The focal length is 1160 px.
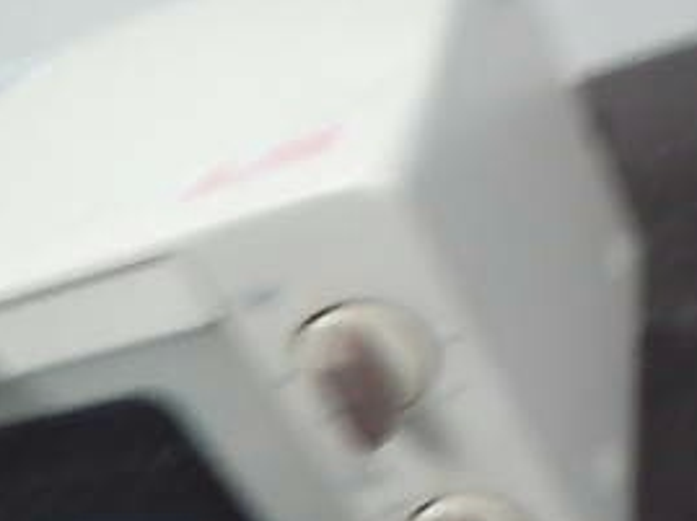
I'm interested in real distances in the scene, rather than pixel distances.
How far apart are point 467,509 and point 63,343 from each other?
12.6 centimetres

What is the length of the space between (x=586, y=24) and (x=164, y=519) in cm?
45.1

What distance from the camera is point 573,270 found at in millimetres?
387

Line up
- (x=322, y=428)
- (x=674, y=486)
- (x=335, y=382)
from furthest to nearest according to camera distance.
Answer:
(x=674, y=486)
(x=322, y=428)
(x=335, y=382)

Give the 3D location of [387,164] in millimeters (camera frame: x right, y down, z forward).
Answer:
(9, -22, 280)

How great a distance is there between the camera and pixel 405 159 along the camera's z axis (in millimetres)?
283

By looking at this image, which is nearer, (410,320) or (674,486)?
(410,320)

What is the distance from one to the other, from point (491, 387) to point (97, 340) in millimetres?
112

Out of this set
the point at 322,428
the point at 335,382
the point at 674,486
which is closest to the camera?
the point at 335,382

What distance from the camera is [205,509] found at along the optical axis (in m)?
0.370

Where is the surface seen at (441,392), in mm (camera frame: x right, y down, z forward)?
(25, 35, 311)

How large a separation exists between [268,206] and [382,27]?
9.0 centimetres

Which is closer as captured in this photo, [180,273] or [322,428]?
[180,273]

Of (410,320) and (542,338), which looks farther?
(542,338)

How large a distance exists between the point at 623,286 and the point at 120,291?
0.678ft

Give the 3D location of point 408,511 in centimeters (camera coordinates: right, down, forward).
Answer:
(1.8, 7.5, 34.4)

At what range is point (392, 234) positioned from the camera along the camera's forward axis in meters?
0.285

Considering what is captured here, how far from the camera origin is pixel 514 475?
325mm

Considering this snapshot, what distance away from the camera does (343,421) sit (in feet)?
0.990

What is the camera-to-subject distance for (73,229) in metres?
0.335

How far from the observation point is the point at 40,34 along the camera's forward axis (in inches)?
31.26

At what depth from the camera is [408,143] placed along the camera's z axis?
0.287m
